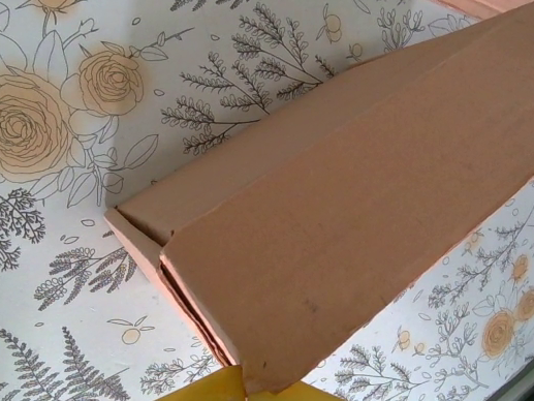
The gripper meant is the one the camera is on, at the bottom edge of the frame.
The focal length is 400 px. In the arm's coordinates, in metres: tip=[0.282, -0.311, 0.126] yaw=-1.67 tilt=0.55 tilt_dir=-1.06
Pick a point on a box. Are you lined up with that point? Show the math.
Box: pixel (349, 198)
Where the gripper would land: (143, 284)
Error right in the picture ~ 0.029 m
Error up in the picture ~ 0.042 m
Picture right, in the arm's axes = (cos(yaw), sin(yaw)) = (cos(-1.67), sin(-1.67)) = (-0.099, -0.995)
Picture up, in the arm's axes = (-sin(yaw), cos(yaw)) = (0.995, -0.099)
Move = error right * picture right + error up * picture up = 0.029 * (-0.099, -0.995) + 0.042 * (0.995, -0.099) = (0.039, -0.033) m
New position = tip + move = (0.282, -0.311) + (0.039, -0.033) = (0.321, -0.344) m
Length of the move = sqrt(0.039**2 + (-0.033)**2) = 0.051 m
Lined up (within 0.02 m)? 0.051 >= 0.02, so no
